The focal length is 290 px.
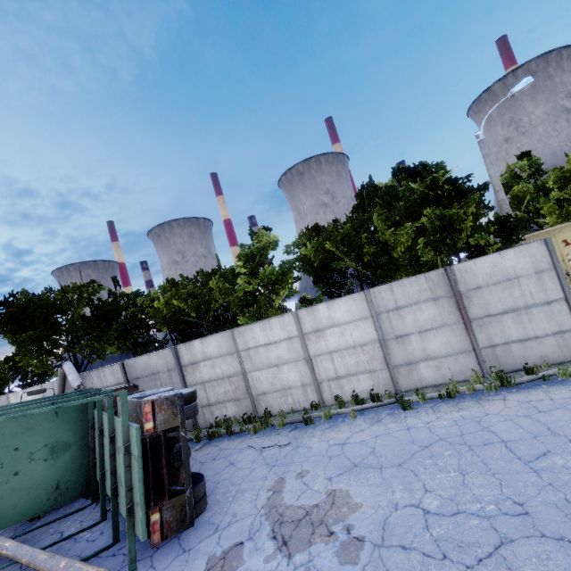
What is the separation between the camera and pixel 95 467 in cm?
873

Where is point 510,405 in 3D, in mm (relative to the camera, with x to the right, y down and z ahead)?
(5721, 3047, 7250)

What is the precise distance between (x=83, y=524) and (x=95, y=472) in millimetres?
1338

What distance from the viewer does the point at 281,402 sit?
11148mm

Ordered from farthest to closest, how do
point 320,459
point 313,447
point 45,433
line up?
point 45,433 → point 313,447 → point 320,459

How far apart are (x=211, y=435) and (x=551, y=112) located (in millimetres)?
101488

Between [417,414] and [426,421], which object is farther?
[417,414]

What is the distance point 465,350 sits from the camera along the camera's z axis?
9.38 meters

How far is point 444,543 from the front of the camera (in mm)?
4254

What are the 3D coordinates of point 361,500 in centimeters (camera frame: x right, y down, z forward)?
(149, 420, 557)

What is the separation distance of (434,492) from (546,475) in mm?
1839

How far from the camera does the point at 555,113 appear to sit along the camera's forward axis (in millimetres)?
69250

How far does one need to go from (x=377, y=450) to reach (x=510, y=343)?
5.62m

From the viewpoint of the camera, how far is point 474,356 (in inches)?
366

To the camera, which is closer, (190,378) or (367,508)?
(367,508)

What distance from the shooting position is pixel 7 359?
25.0 metres

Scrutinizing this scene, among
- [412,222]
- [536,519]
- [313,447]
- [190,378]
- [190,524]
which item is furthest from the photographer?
[412,222]

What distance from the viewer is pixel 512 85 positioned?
238 feet

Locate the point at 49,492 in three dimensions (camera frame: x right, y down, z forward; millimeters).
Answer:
(-7155, 6262, 8656)

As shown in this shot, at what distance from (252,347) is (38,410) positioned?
6.99 m

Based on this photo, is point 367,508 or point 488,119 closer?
point 367,508

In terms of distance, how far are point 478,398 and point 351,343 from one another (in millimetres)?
3953

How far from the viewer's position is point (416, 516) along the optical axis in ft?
16.0
